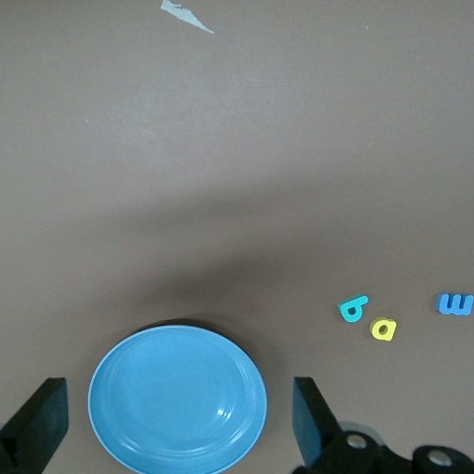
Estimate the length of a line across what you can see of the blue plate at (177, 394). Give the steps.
True size ≈ 19.6 cm
Edge pixels: (88, 399), (266, 399)
Size in the image = 266 − 88 = 178 px
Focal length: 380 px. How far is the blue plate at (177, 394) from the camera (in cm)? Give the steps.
Depth = focal length × true size ÷ size in the image = 380 × 19.6 ÷ 178 = 41.8 cm
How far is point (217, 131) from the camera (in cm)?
38.1
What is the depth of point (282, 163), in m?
0.39
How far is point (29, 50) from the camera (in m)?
0.36
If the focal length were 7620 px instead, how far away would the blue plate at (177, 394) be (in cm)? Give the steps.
Depth = focal length × true size ÷ size in the image = 7620 × 19.6 ÷ 178 = 839.1 cm
